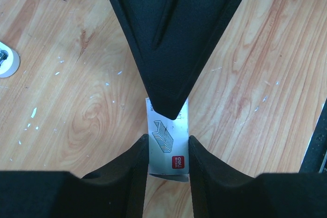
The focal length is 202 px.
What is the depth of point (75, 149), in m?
0.160
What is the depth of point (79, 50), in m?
0.173
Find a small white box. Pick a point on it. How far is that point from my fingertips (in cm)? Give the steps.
Where the fingertips would meet: pixel (168, 139), depth ≈ 14.9 cm
Small white box: pixel (171, 133), depth ≈ 13.7 cm
Ahead = object depth − fingertip depth = 13.7 − 14.9 = -1.2 cm
Right of the fingertips ≈ 0.2 cm
Down from the fingertips ≈ -0.6 cm
Distance = √(ahead² + right² + down²) = √((-1.2)² + 0.2² + (-0.6)²) = 1.4 cm
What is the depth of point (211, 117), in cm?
15.9
